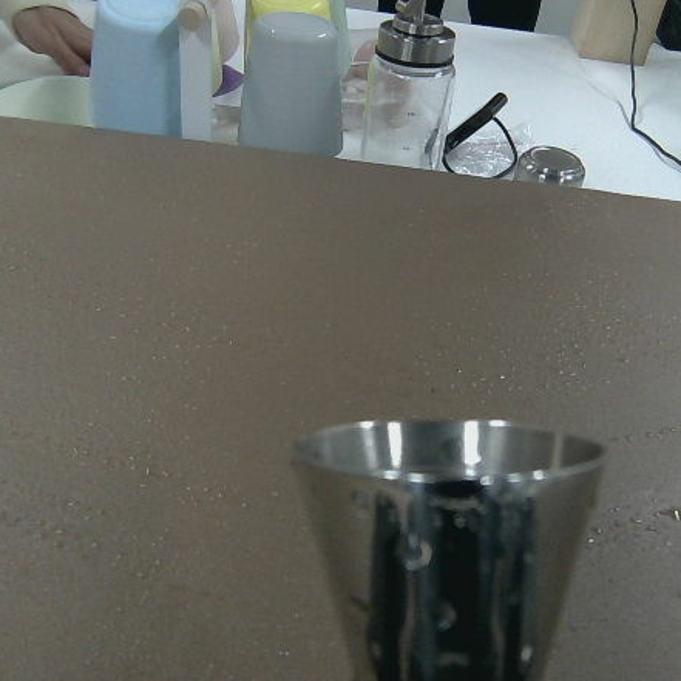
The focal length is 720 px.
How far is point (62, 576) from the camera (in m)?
0.215
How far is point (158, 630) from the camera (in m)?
0.206
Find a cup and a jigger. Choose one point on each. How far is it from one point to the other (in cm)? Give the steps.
Cup: at (291, 94), depth ≈ 46.0 cm
Jigger: at (448, 576), depth ≈ 18.5 cm
Offset in the image plane ≈ 22.0 cm
Depth offset = 46.0 - 18.5 = 27.5 cm
Total distance = √(offset in the image plane² + depth offset²) = √(22.0² + 27.5²) = 35.2 cm
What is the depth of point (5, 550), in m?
0.219
